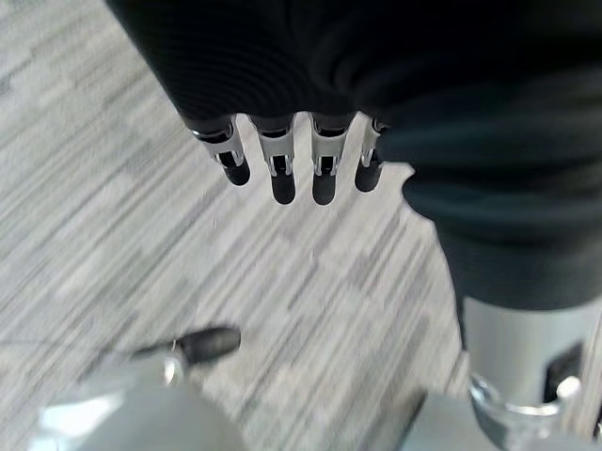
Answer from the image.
Is the camera closer to the point at (521, 284) than to the point at (386, 330)? Write 1 for yes and 0 for no.
1
Is the camera closer to the point at (194, 93) than to the point at (81, 248)? Write 1 for yes and 0 for no.
1
Is the camera closer to the point at (321, 417) than to the point at (555, 362)? Write 1 for yes and 0 for no.
0
Taking depth into account, what's the distance between the point at (194, 93) and the point at (321, 417)? In cm, please. Round it. Say it as you would aloud.
sixty-four centimetres
Tell me the distance from the viewpoint to the point at (75, 261). In cm, please. Round it. Say it as you would aloud.
fifty-three centimetres
How long would a straight line from the point at (555, 362) to the point at (386, 330) be? In cm, please. Round it. Say it as you would aloud.
sixty-one centimetres
